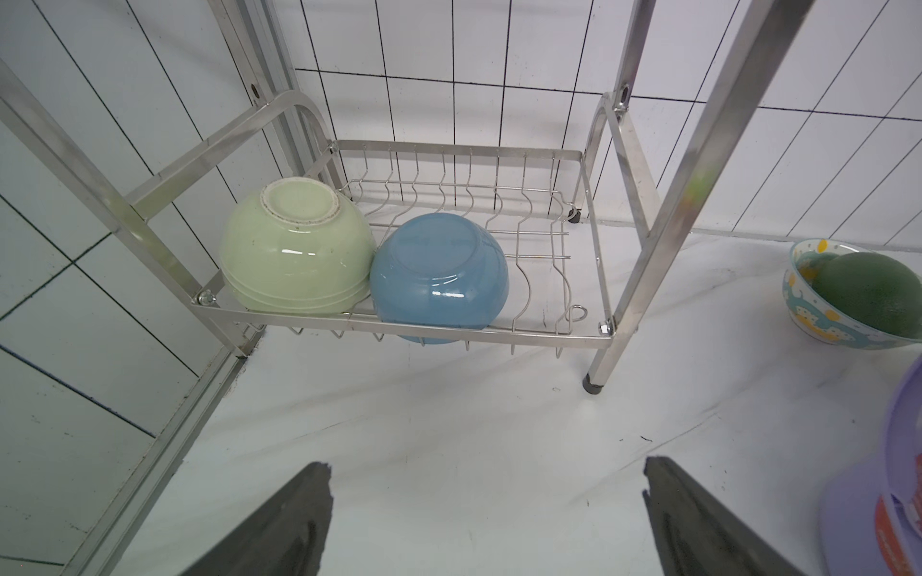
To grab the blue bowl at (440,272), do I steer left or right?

left

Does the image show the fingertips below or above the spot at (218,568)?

above

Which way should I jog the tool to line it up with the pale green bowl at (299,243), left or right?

left

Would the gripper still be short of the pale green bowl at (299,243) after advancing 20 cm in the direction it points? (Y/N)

N

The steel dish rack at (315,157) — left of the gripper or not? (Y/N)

Y

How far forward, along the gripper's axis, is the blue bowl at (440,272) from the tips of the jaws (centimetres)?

13.4 cm

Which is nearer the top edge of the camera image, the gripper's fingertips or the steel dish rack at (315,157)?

the steel dish rack at (315,157)

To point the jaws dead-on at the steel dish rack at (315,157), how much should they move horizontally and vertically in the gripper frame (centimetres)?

left by 17.4 cm, up by 4.7 cm

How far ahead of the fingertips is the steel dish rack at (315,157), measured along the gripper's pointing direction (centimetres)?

32.3 cm

